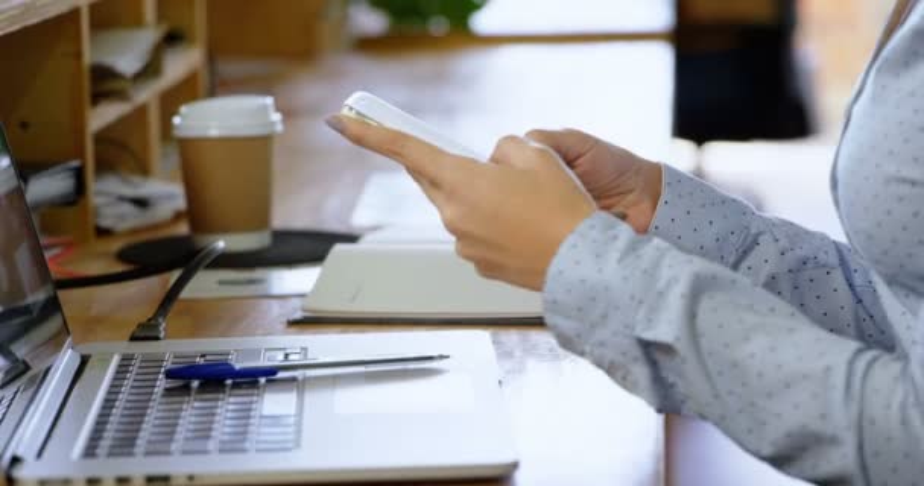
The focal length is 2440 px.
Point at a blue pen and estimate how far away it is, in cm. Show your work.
Position in the image: (289, 366)
Edges: (164, 375), (447, 357)
Size in the image = √((447 - 164)² + (375 - 357)²) = 284 px
True size ≈ 15.8 cm
Distance = focal length · true size / size in the image = 2440 · 15.8 / 284 = 135.7 cm
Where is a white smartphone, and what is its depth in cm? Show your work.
Position in the image: (401, 122)
Edges: (347, 99), (485, 158)
Size in the image = √((485 - 347)² + (158 - 99)²) = 150 px
True size ≈ 8.2 cm
Distance = focal length · true size / size in the image = 2440 · 8.2 / 150 = 133.4 cm
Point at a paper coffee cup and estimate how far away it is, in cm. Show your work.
Position in the image: (228, 169)
Edges: (225, 96), (231, 251)
Size in the image = √((231 - 225)² + (251 - 96)²) = 155 px
True size ≈ 11.0 cm
Distance = focal length · true size / size in the image = 2440 · 11.0 / 155 = 173.2 cm
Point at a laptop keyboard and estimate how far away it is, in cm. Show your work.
Position in the image: (195, 410)
Edges: (96, 416), (300, 404)
Size in the image = √((300 - 96)² + (416 - 404)²) = 204 px
True size ≈ 10.9 cm
Distance = focal length · true size / size in the image = 2440 · 10.9 / 204 = 130.4 cm
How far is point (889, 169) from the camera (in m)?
1.287
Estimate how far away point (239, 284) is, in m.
1.672
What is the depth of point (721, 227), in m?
1.456
